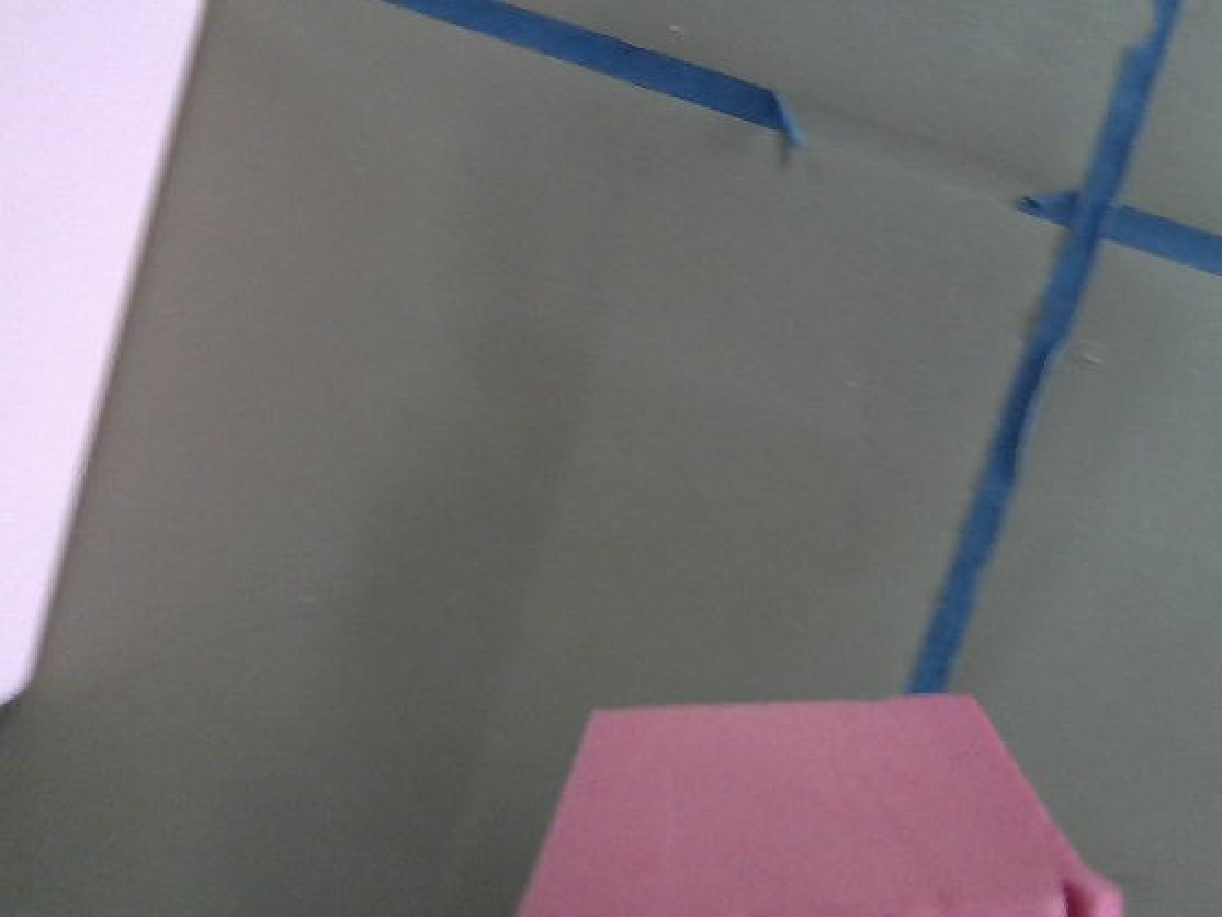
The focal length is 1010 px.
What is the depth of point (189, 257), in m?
0.293
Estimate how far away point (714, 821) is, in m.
0.121
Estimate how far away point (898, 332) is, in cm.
28.0
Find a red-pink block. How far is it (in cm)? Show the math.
Location: (826, 808)
Edge pixels: (560, 806), (1041, 806)
Apparent size = 1041 - 560 = 481 px
Actual size ≈ 5.8 cm
Distance from the camera = focal length · actual size / apparent size = 1010 · 5.8 / 481 = 12.2 cm
